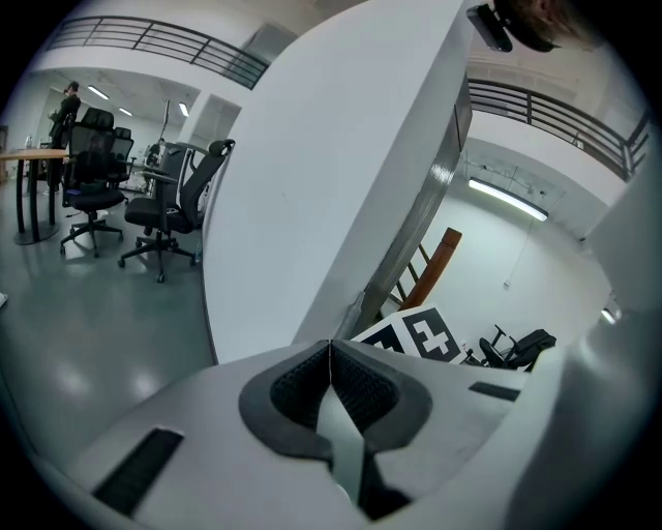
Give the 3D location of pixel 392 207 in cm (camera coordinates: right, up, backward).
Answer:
(7.9, 7.3, -18.1)

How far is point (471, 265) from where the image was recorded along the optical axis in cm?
196.4

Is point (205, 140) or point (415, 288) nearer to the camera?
point (415, 288)

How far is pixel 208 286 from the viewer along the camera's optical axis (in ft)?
2.733

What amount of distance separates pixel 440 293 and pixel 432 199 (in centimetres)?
270.8

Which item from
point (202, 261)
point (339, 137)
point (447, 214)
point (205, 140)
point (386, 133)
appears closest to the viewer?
point (386, 133)

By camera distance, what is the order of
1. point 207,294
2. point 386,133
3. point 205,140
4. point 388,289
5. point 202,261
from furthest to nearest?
point 205,140 > point 202,261 > point 207,294 > point 388,289 > point 386,133

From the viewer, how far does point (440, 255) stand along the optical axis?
122.0 cm

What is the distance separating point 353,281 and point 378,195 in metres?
0.114

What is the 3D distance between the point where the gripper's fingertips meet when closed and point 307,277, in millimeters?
100

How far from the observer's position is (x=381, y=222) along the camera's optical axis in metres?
0.183

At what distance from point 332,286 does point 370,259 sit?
66 mm

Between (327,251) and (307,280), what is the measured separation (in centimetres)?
4.7

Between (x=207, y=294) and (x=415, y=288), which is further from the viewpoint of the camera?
(x=415, y=288)

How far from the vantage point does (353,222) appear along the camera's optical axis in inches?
6.15

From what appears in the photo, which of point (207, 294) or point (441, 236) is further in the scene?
point (441, 236)

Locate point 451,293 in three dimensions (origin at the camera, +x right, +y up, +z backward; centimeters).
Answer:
(199.5, -45.3, -215.6)

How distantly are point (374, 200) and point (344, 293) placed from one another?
127 mm

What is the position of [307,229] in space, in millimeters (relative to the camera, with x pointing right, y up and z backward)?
(-29, 49, -205)

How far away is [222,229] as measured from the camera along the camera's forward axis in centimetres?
63.0

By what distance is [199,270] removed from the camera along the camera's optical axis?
117.7 centimetres

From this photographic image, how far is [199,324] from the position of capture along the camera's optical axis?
2.555 feet

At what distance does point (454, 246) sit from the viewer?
1.147 m

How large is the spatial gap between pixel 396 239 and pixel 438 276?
1.359 meters

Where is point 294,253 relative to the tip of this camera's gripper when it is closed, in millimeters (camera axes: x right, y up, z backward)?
(-58, 72, -111)

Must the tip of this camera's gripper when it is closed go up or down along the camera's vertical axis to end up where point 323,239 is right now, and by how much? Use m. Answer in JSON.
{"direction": "up", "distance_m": 0.084}

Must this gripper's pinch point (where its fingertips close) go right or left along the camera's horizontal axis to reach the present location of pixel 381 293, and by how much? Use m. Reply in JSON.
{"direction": "right", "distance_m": 0.096}
